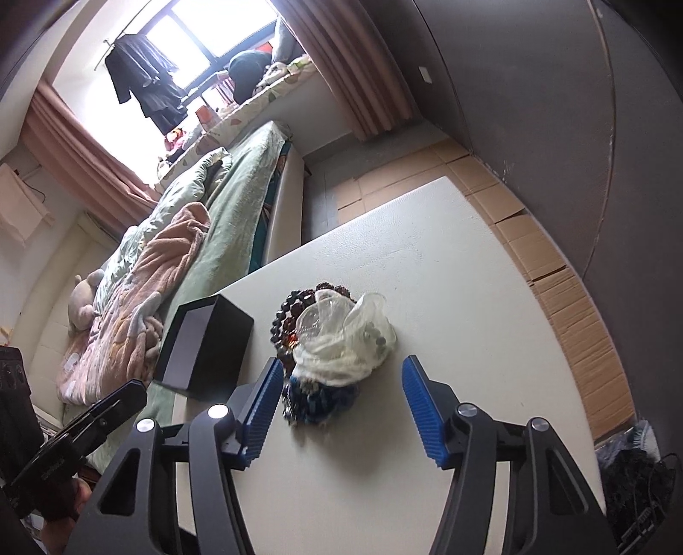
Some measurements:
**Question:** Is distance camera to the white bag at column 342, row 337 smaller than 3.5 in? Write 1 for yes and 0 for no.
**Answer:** 0

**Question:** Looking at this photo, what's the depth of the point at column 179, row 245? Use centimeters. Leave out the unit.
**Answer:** 58.7

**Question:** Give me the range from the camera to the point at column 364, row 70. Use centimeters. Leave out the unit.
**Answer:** 108.3

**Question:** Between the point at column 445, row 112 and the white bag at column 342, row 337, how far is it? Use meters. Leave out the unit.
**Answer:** 1.300

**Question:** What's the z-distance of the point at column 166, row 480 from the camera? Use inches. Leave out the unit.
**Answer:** 2.0

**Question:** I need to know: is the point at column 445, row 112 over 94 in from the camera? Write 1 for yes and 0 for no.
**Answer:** 0

